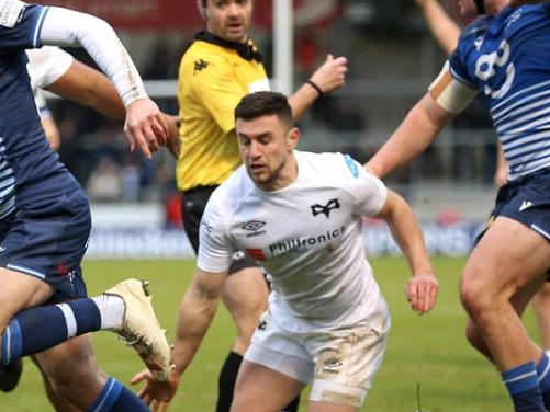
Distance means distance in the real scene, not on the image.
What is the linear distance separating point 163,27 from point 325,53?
11.5 feet

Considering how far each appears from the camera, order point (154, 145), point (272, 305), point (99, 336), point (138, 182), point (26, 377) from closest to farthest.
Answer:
point (154, 145) → point (272, 305) → point (26, 377) → point (99, 336) → point (138, 182)

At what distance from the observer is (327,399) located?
704 cm

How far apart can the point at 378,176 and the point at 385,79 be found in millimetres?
30133

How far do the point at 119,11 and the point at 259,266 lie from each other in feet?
92.3

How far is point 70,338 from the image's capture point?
20.4ft

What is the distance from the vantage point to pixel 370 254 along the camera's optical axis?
1121 inches

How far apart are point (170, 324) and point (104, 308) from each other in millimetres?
10063

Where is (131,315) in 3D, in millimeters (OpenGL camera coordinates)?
(-547, -415, -6340)

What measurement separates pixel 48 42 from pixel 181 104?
1.96 meters

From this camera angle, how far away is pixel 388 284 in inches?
833

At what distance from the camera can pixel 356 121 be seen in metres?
33.1

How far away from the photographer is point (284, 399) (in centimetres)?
721

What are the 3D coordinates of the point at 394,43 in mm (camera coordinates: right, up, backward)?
(2653, 3617, -37148)

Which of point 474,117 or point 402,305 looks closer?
point 402,305

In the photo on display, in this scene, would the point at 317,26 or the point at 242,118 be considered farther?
the point at 317,26

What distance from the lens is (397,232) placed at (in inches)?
273

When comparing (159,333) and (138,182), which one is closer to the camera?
(159,333)

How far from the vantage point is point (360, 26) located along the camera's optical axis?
33.1 meters

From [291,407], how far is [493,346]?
125 cm

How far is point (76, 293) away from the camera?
6434 mm

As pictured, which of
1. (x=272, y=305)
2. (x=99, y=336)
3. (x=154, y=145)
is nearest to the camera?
(x=154, y=145)

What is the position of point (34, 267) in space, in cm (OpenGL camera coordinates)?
(-90, -23, -624)
